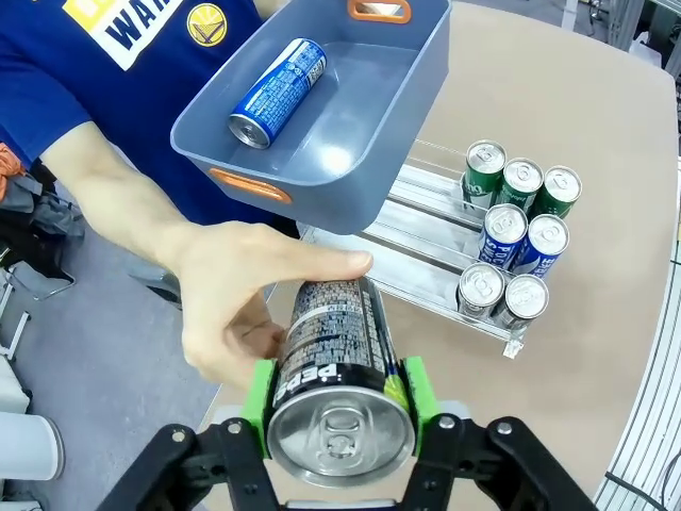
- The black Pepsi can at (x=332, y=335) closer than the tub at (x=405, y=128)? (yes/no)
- yes
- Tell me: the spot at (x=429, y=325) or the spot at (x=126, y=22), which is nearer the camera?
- the spot at (x=126, y=22)
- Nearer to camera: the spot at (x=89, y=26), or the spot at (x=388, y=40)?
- the spot at (x=89, y=26)
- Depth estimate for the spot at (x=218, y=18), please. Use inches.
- approximately 16.5 inches
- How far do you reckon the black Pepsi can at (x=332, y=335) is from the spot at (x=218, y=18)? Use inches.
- approximately 18.7 inches
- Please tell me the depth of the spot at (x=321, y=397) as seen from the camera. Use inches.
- approximately 4.3 inches
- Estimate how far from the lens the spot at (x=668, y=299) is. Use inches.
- approximately 22.1 inches
